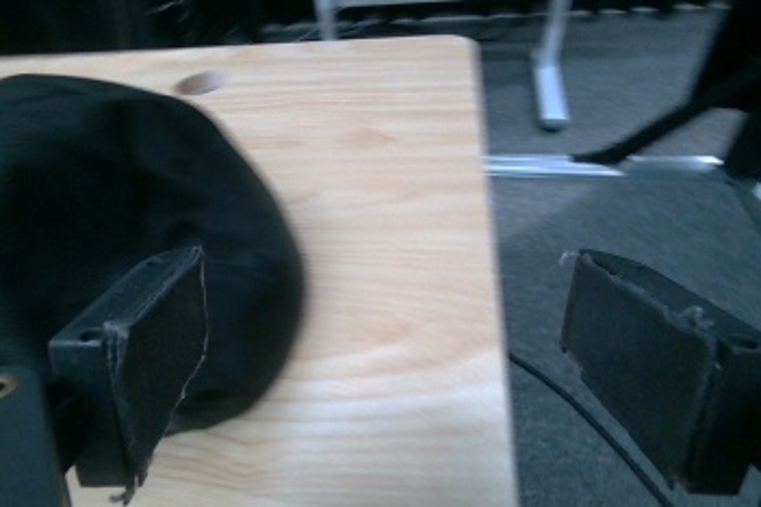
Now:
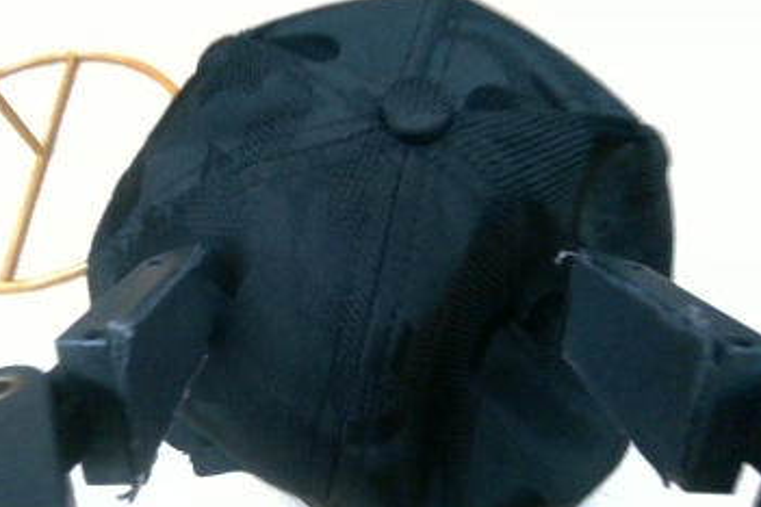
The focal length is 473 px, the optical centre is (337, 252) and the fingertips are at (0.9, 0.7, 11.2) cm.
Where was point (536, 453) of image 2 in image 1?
[97, 270]
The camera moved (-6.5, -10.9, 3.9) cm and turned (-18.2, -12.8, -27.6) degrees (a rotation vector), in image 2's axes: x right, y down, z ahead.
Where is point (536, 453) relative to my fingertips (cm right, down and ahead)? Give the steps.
Match in image 1: (97, 270)
Lens distortion: small
With the camera's turn undone = (97, 270) rotated by (18.2, 12.8, 27.6) degrees = (257, 36)
Disparity in y = 36 − 453 = -417 px
Pixels from centre = 36 − 252 = -216 px
Depth = (focal length × move down − pixels from centre × move ahead) / disparity = (473 × (-10.9) − (-216) × 3.9) / (-417) = (-5155.7 − (-842.4)) / (-417) = -4313.3 / (-417) = 10.3 cm
Right of the camera = (x − centre x) × depth / focal length = (536 − 337) × 10.3 / 473 = 4.3 cm
Down from the camera = (y − centre y) × depth / focal length = (453 − 252) × 10.3 / 473 = 4.4 cm
From the fingertips = (right, down, depth) − fingertips = (4.3, 4.4, 10.3) − (0.9, 0.7, 11.2) = (3.4, 3.7, -0.9) cm
Between the fingers? no
